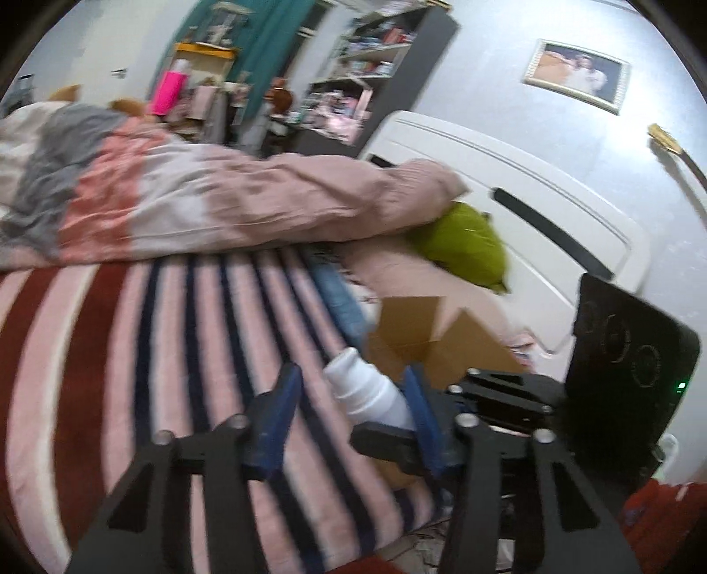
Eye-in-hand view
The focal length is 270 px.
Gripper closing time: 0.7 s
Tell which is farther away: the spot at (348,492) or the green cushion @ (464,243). the green cushion @ (464,243)
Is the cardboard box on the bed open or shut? Open
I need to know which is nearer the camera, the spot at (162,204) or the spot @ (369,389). the spot @ (369,389)
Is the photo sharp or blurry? The photo is blurry, especially in the background.
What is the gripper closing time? The gripper closing time is 0.7 s.
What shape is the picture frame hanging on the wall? Rectangular
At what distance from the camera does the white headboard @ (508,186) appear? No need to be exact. 80 centimetres
